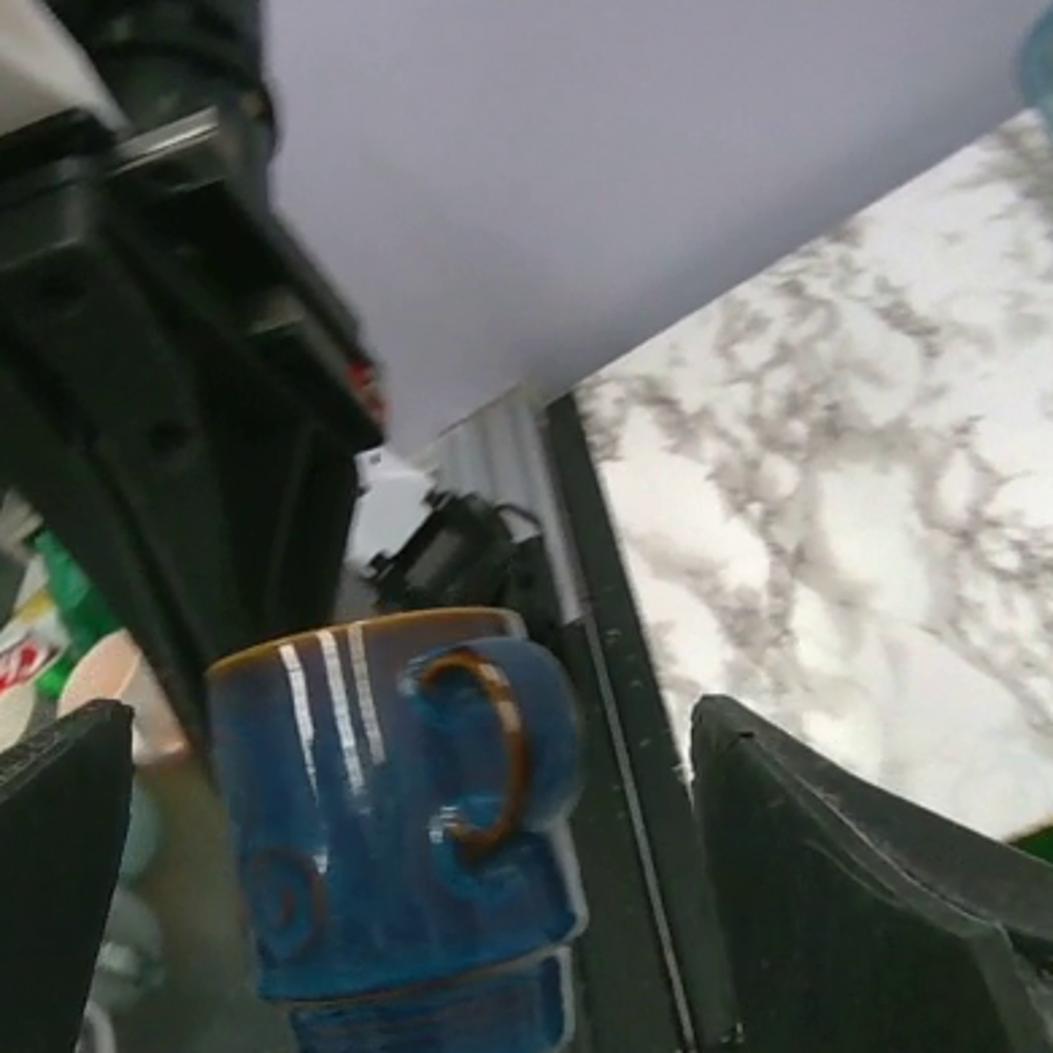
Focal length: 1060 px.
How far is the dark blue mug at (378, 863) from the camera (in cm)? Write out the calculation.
Actual size ≈ 5.7 cm
Edges: (244, 889), (565, 827)
Apparent size = √((565 − 244)² + (889 − 827)²) = 327 px
Distance from the camera = focal length × actual size / apparent size = 1060 × 5.7 / 327 = 18.5 cm
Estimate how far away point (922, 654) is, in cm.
53.1
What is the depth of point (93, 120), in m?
0.17
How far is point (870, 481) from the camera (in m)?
0.62
